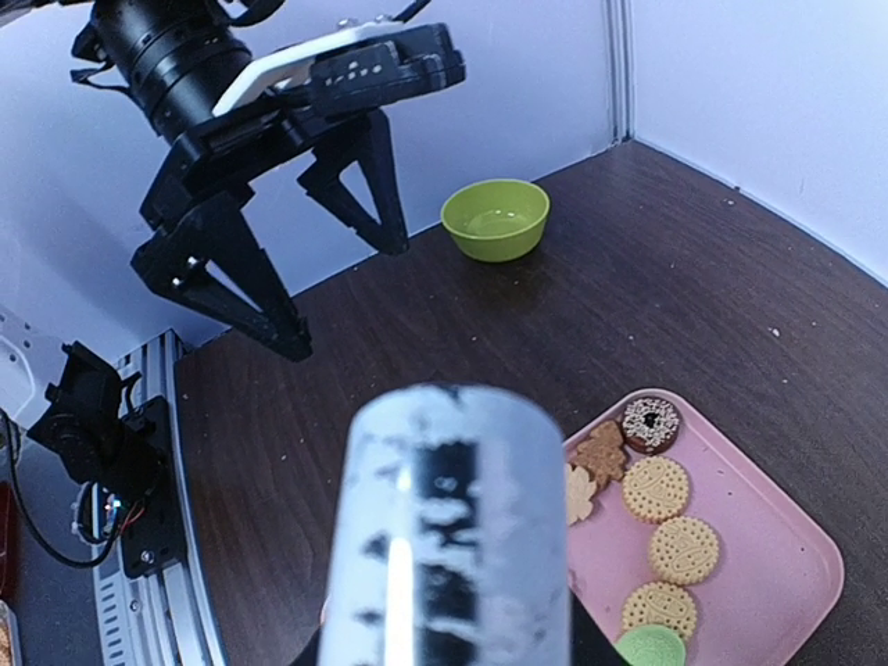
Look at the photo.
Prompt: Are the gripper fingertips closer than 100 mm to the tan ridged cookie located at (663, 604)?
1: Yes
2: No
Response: 2

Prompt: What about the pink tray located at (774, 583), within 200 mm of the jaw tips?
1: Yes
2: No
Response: 2

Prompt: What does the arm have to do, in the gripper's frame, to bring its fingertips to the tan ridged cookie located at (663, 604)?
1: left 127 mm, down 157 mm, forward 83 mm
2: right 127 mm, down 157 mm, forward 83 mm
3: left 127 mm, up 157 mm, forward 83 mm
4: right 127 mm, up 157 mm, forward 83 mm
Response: 2

